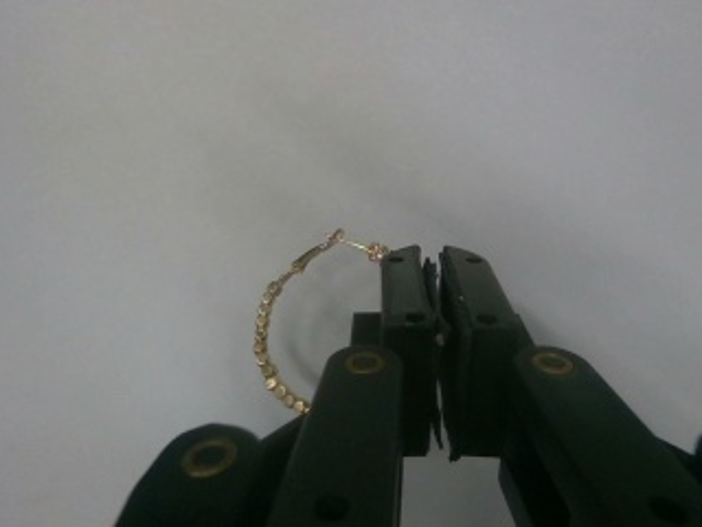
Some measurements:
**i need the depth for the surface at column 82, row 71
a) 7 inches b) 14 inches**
a)

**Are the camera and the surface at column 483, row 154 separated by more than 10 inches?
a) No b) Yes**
a)

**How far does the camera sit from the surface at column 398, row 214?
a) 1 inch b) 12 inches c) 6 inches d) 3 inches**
c)

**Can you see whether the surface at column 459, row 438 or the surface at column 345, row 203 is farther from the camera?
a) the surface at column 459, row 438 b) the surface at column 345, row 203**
b)

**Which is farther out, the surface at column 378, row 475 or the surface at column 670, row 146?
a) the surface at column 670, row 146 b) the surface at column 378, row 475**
a)

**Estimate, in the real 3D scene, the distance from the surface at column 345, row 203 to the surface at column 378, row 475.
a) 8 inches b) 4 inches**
b)

